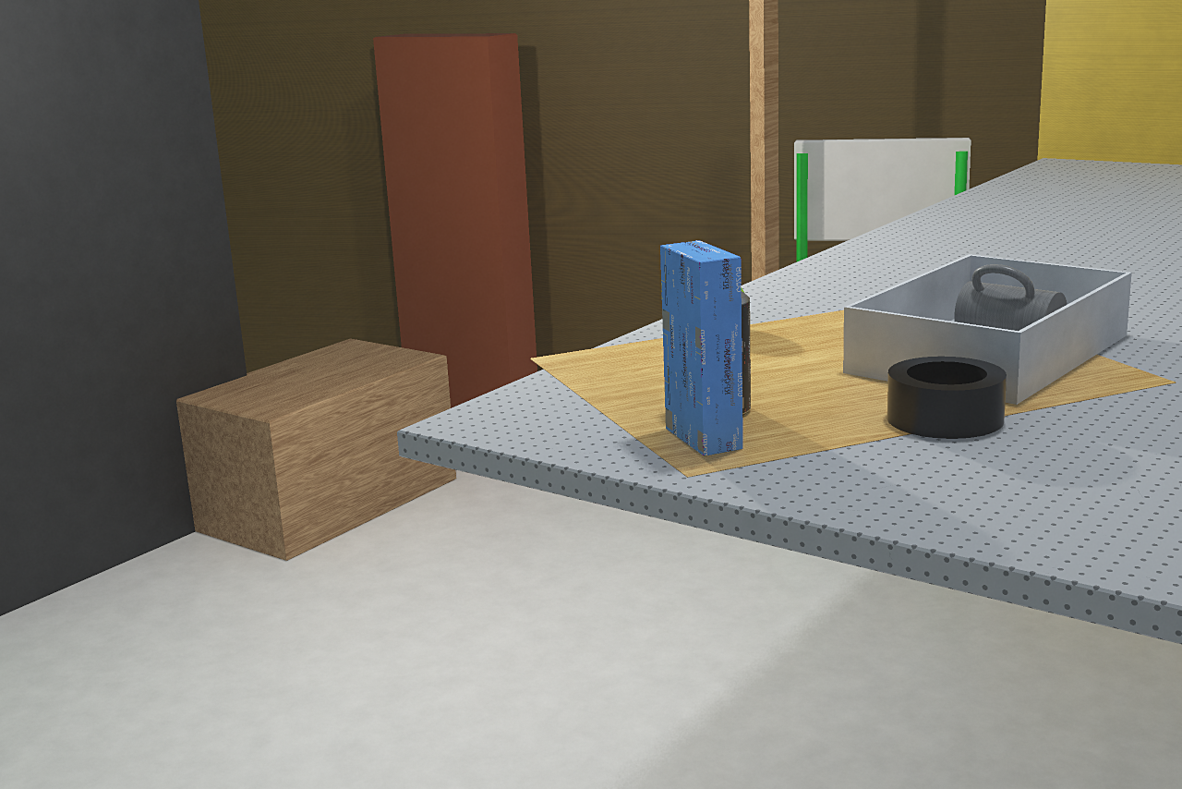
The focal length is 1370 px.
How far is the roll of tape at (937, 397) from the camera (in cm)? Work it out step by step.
True size ≈ 10.9 cm
Opposite edges: (887, 397), (1005, 397)
Size in pixels = 1005 − 887 = 118 px
Depth = focal length × true size / size in pixels = 1370 × 10.9 / 118 = 126.6 cm
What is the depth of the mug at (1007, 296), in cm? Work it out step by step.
True size ≈ 11.5 cm
Opposite edges: (960, 290), (1064, 305)
Size in pixels = √((1064 − 960)² + (305 − 290)²) = 105 px
Depth = focal length × true size / size in pixels = 1370 × 11.5 / 105 = 150.0 cm
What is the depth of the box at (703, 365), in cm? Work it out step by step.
True size ≈ 19.9 cm
Opposite edges: (700, 241), (706, 454)
Size in pixels = √((706 − 700)² + (454 − 241)²) = 213 px
Depth = focal length × true size / size in pixels = 1370 × 19.9 / 213 = 128.0 cm
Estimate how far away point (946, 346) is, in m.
1.411
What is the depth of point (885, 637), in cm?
270.2
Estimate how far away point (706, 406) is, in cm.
126.3
